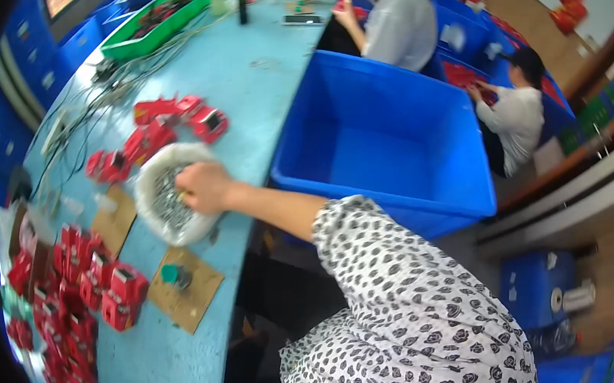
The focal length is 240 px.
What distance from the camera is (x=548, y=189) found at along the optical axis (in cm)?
62.7

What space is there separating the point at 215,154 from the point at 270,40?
1.445 feet

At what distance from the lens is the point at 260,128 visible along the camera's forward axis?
50.3 centimetres

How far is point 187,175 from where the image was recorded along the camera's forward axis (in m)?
0.382

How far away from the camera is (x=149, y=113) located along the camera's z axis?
0.458 metres

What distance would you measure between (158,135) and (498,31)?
2.503m

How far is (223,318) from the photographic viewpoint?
1.145 ft

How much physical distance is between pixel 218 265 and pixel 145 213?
17.1 centimetres

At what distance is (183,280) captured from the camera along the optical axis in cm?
35.4

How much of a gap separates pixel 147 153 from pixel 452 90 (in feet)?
3.041

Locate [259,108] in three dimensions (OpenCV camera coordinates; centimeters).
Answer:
(-11.4, -19.1, 52.3)

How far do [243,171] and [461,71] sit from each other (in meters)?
1.676

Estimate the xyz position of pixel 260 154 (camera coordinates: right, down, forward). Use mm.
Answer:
(-96, -74, 477)

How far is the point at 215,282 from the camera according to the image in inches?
14.55

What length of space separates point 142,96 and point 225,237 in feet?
1.747

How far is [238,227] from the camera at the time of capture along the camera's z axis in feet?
1.348

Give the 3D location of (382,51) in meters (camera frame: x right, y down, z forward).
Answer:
(0.242, -0.476, 0.672)

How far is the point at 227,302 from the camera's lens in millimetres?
361
